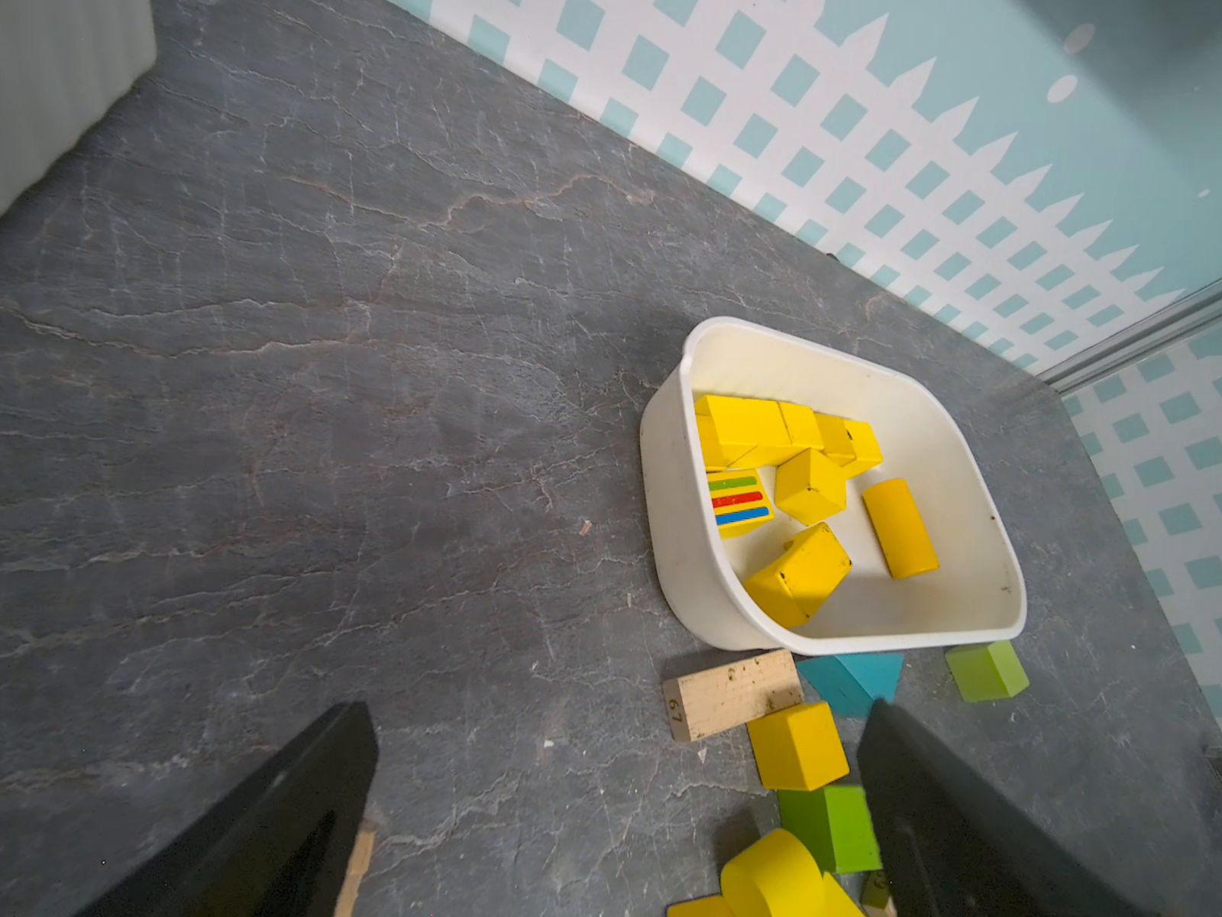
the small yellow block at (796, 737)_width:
1.6 inches
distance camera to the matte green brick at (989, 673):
12.9 inches
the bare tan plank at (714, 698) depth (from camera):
9.2 inches
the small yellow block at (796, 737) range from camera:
9.1 inches
